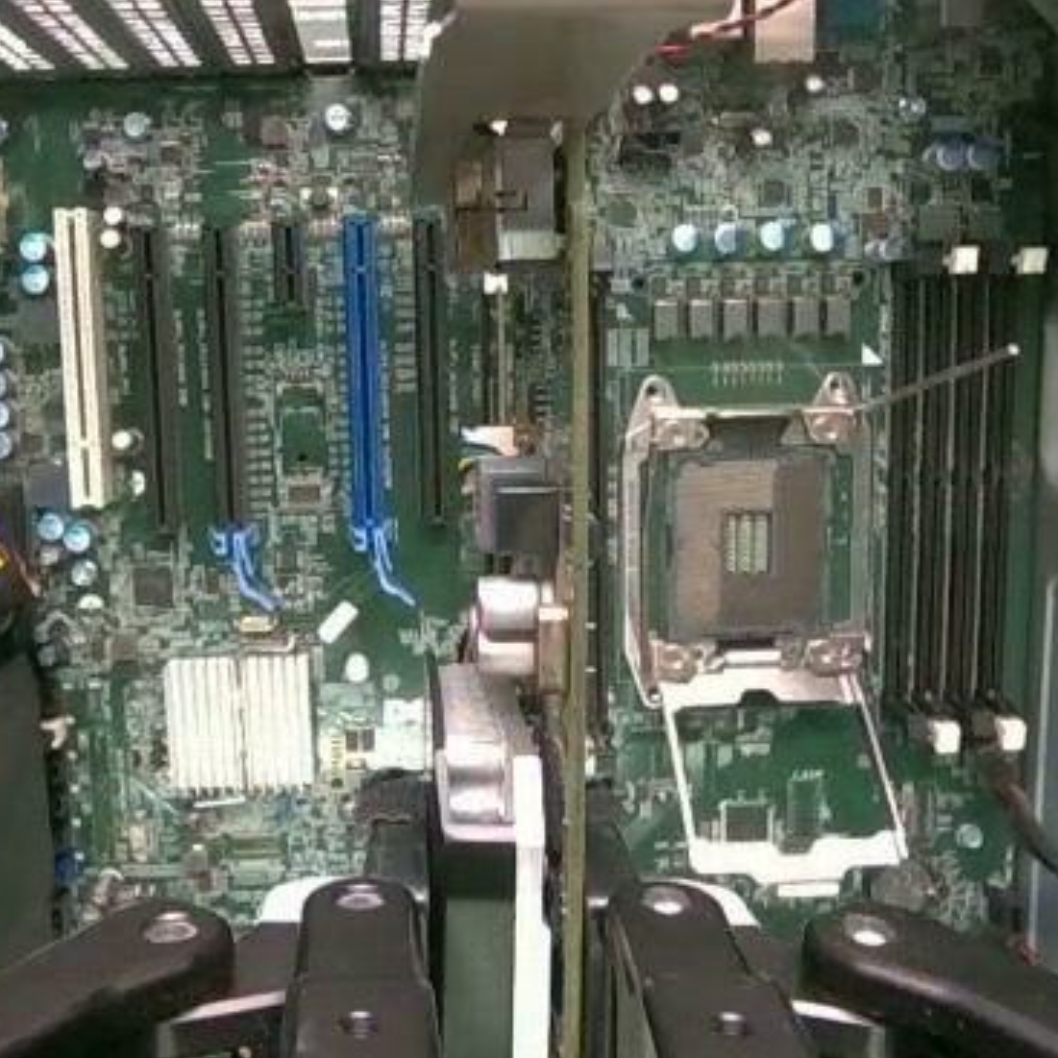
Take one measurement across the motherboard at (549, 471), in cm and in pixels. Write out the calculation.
Physical size ≈ 31.1 cm
Edge pixels: (20, 496), (1031, 450)
Size in pixels = √((1031 - 20)² + (496 - 450)²) = 1012 px
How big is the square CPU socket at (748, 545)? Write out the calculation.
Physical size ≈ 5.9 cm
Edge pixels: (748, 451), (748, 641)
Size in pixels = 641 - 451 = 190 px
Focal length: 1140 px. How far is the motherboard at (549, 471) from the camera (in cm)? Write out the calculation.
Depth = focal length · physical size / size in pixels = 1140 · 31.1 / 1012 = 35.0 cm
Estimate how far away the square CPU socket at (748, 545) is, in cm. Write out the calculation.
Depth = focal length · physical size / size in pixels = 1140 · 5.9 / 190 = 35.4 cm
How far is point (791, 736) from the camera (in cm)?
36.0
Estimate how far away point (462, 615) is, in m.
0.350
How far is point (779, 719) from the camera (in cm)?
35.9
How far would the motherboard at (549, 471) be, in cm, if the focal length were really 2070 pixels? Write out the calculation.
Depth = focal length · physical size / size in pixels = 2070 · 31.1 / 1012 = 63.6 cm
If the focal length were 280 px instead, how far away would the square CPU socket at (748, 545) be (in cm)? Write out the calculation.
Depth = focal length · physical size / size in pixels = 280 · 5.9 / 190 = 8.7 cm
